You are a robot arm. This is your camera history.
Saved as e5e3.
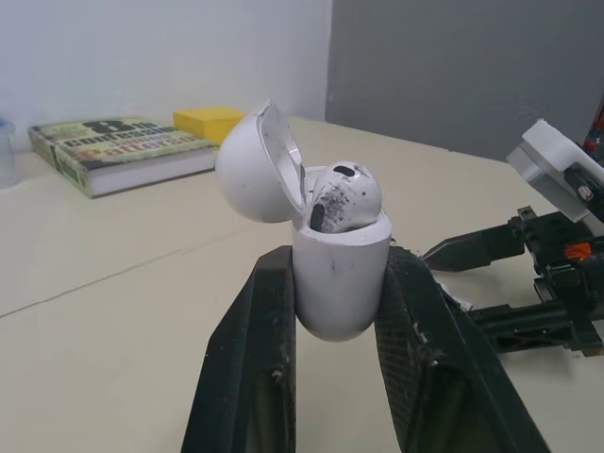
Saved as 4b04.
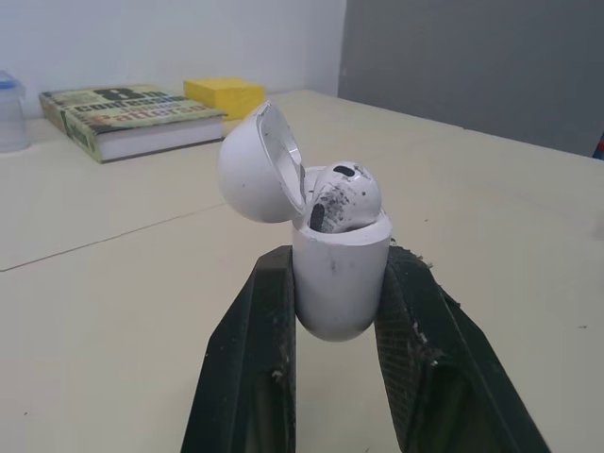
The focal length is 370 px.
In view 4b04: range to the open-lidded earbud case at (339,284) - 7.3cm
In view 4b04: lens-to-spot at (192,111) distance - 46.4cm
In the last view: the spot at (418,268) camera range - 7.5cm
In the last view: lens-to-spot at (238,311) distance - 6.7cm
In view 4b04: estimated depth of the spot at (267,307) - 6.6cm
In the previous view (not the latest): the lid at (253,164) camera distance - 6.7cm
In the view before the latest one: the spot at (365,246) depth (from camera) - 6.9cm
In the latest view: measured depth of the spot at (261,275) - 7.4cm
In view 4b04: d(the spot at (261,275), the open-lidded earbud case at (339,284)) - 1.6cm
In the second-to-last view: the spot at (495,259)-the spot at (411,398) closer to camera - The spot at (411,398)
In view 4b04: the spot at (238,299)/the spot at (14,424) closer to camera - The spot at (238,299)
